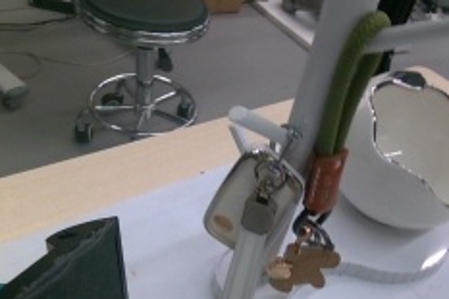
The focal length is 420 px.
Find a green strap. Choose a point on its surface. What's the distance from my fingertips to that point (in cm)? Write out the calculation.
Where the fingertips would meet: at (321, 235), depth ≈ 11.2 cm
Green strap: at (355, 68), depth ≈ 17.1 cm
Forward = object depth − fingertip depth = 17.1 − 11.2 = 5.9 cm
Right of the fingertips ≈ 1.9 cm
Down from the fingertips ≈ -6.5 cm
Distance = √(forward² + right² + down²) = √(5.9² + 1.9² + (-6.5)²) = 9.0 cm
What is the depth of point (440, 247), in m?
0.364
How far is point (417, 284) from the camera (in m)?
0.345
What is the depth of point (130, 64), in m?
1.595
